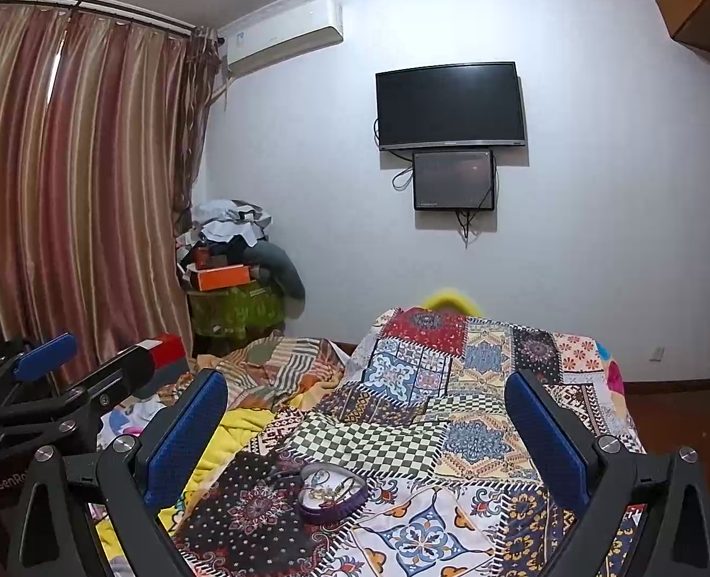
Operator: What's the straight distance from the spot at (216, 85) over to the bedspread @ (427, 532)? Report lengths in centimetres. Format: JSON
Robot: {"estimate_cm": 269}
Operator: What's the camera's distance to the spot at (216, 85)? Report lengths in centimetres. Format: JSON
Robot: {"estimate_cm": 197}
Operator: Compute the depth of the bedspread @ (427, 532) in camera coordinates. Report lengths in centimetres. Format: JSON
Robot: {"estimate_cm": 34}
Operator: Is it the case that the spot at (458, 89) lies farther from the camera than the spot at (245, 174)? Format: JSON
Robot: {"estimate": false}
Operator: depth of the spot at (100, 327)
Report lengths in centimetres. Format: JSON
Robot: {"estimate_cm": 139}
